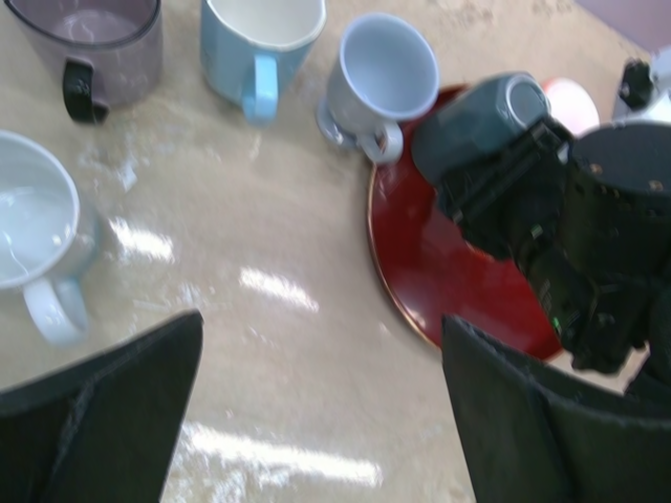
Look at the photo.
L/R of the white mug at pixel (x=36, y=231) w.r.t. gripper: left
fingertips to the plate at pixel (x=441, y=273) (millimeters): 283
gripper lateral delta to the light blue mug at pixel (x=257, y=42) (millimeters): left 46
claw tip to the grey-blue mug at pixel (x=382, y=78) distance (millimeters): 272
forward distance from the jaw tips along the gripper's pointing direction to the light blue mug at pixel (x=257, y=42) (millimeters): 203
